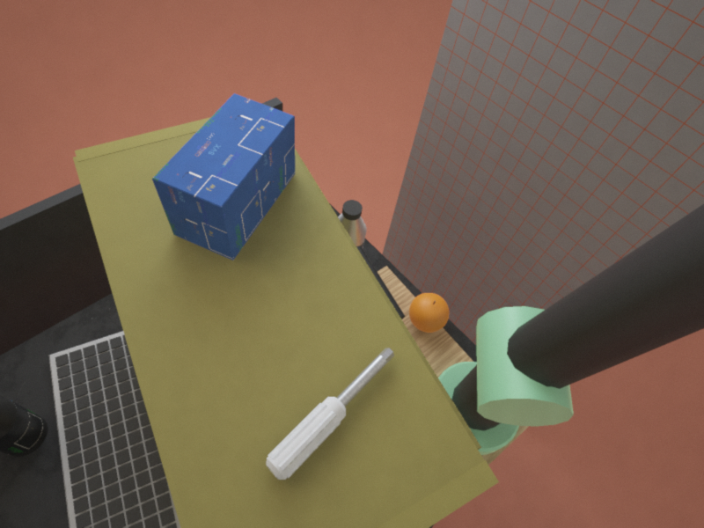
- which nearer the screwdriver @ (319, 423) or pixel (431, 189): the screwdriver @ (319, 423)
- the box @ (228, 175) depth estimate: 36.8 cm
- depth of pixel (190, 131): 49.7 cm
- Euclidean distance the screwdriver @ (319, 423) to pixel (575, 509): 152.2 cm
